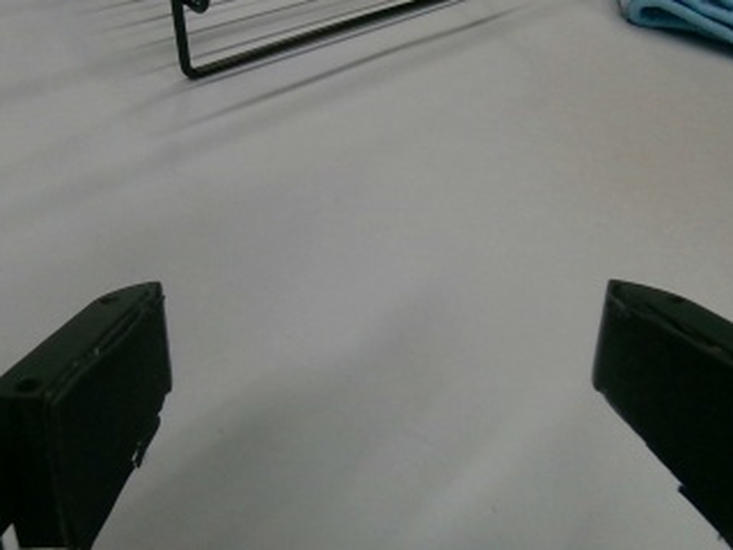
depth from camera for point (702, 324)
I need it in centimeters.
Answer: about 7.8cm
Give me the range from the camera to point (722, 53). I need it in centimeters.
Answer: about 30.4cm
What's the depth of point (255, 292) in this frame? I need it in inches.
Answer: about 5.8in
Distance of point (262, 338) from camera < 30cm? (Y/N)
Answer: Y
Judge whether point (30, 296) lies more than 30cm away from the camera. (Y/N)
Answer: N
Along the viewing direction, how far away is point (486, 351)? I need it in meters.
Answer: about 0.152m
